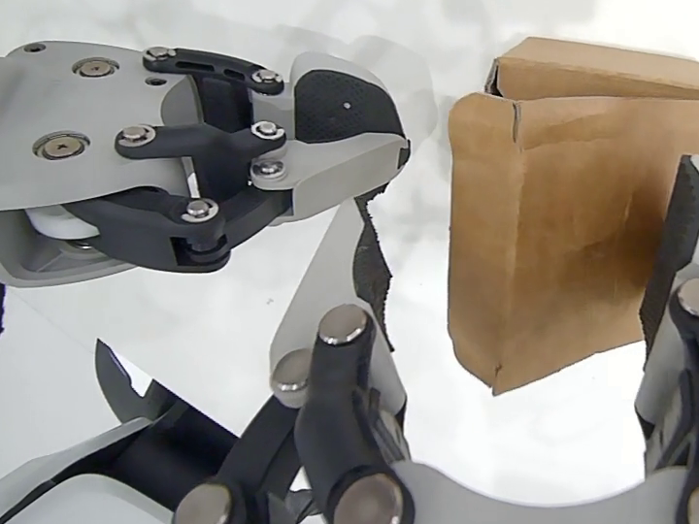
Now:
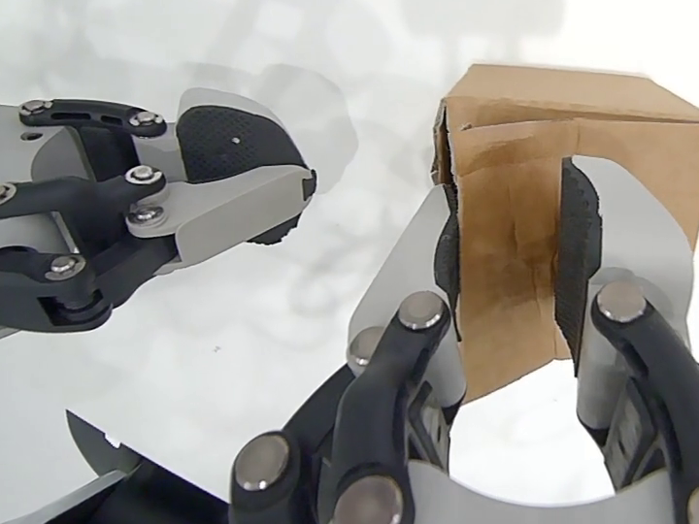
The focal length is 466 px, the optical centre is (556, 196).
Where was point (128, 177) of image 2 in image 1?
[254, 130]
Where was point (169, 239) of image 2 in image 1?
[287, 193]
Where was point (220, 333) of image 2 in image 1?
[283, 288]
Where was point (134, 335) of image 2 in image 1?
[198, 283]
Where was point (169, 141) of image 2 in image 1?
[286, 100]
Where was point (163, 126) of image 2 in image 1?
[281, 85]
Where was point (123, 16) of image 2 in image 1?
out of view
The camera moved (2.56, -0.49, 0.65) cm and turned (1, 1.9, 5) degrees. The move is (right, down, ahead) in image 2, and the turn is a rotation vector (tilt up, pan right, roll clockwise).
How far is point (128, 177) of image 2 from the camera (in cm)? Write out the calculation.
Same point in image 1: (254, 130)
Lens distortion: too large to triangulate
Depth ≈ 12.9 cm
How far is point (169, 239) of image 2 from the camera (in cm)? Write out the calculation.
Same point in image 1: (287, 193)
Lens distortion: too large to triangulate
Depth ≈ 13.2 cm
